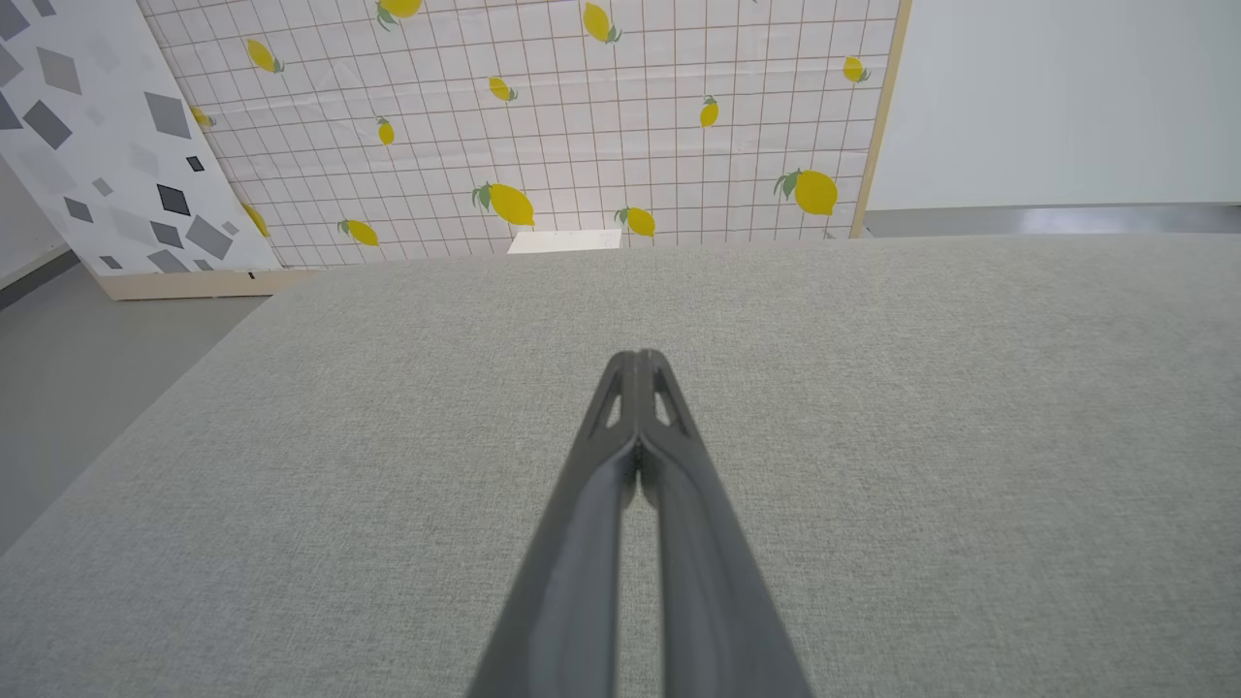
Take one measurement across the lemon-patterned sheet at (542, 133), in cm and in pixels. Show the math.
Physical size ≈ 127.3 cm
Edges: (206, 133), (873, 133)
Apparent size = 873 - 206 = 667 px
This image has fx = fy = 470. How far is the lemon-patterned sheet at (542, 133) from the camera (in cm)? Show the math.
Distance = focal length * physical size / apparent size = 470 * 127.3 / 667 = 89.7 cm
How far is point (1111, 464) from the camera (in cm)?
22.1
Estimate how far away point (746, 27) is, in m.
0.741
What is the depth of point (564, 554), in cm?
6.2
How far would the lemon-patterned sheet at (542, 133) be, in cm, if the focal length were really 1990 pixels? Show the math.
Distance = focal length * physical size / apparent size = 1990 * 127.3 / 667 = 379.8 cm
